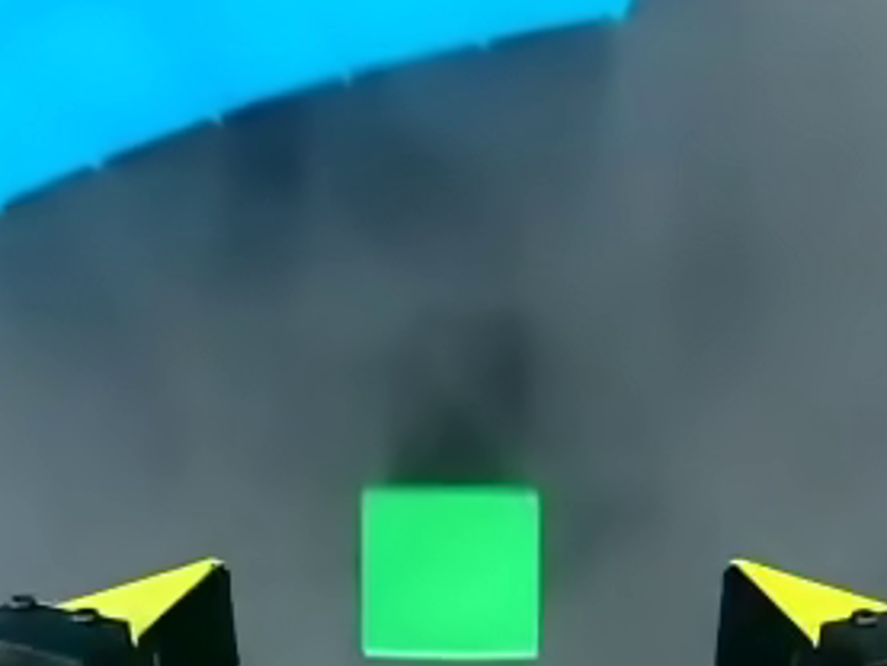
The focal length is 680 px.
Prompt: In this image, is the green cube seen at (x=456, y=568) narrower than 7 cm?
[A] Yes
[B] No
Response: [A]

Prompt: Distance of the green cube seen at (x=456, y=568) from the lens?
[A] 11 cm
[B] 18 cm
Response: [A]

